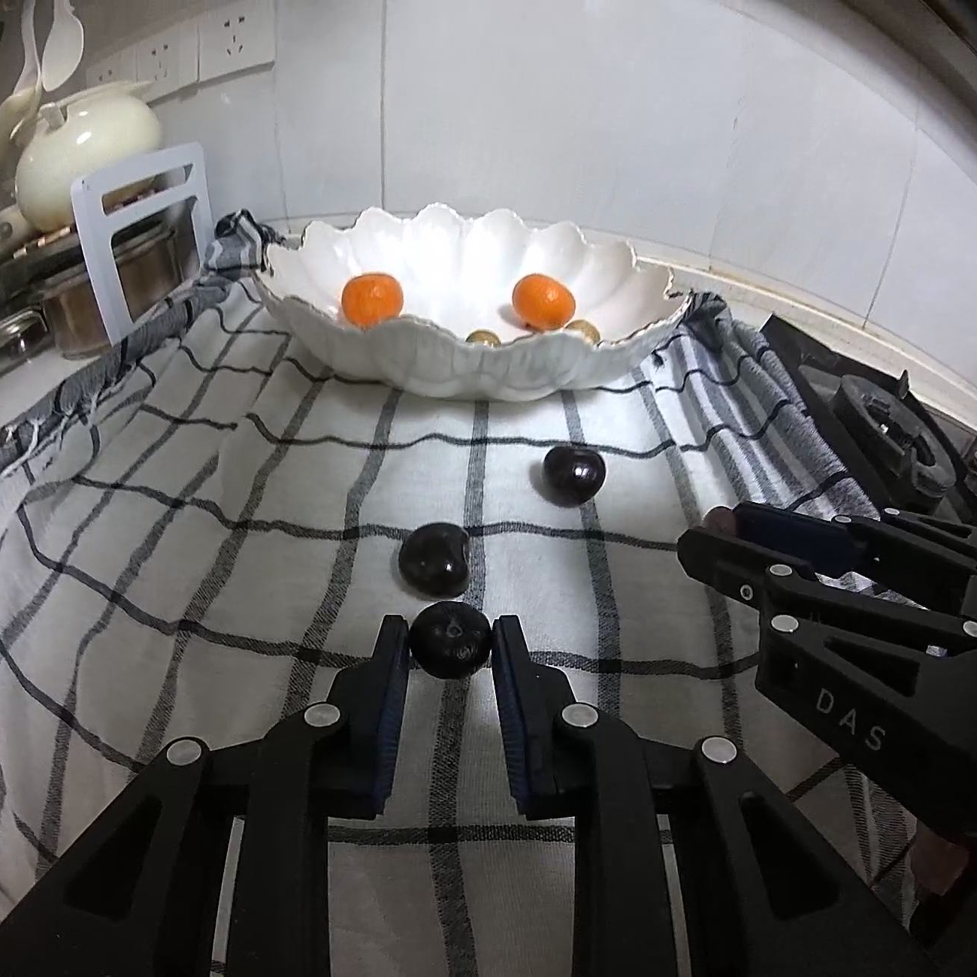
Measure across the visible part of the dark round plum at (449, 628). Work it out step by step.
Real size ≈ 2.1 cm
Edges: (449, 601), (449, 679)
Size in the image = 679 − 601 = 78 px
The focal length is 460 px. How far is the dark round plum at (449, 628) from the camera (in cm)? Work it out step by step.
Depth = focal length × real size / size in the image = 460 × 2.1 / 78 = 12.4 cm
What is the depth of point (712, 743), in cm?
6.1
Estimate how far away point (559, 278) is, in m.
0.357
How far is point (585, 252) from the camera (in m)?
0.342
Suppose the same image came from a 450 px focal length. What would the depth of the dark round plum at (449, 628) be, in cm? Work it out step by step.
Depth = focal length × real size / size in the image = 450 × 2.1 / 78 = 12.1 cm
